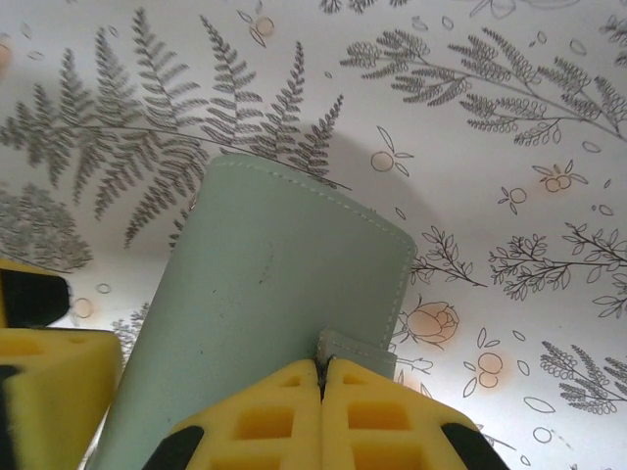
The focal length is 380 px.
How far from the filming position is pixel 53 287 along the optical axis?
0.458 ft

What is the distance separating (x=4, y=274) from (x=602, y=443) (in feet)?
0.719

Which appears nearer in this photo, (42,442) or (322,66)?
(42,442)

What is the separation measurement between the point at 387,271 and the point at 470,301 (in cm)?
4.5

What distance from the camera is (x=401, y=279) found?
126mm

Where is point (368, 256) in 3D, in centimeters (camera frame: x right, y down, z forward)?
(1.6, 0.6, 11.6)

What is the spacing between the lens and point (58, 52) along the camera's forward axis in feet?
0.553

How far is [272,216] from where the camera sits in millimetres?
105

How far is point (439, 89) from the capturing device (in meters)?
0.146

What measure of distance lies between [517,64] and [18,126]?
21.4 cm

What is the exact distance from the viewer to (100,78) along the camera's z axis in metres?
0.166

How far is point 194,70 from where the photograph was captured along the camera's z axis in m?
0.160

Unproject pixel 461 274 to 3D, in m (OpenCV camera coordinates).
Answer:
(0.055, 0.015, 0.145)

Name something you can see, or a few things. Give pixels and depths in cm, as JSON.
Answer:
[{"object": "card holder", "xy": [265, 313], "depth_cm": 10.1}]

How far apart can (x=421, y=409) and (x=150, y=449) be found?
0.069 metres

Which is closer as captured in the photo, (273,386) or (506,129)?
(273,386)

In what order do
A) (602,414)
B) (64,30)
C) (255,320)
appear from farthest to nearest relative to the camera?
(64,30) → (602,414) → (255,320)

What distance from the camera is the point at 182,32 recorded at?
0.160 m
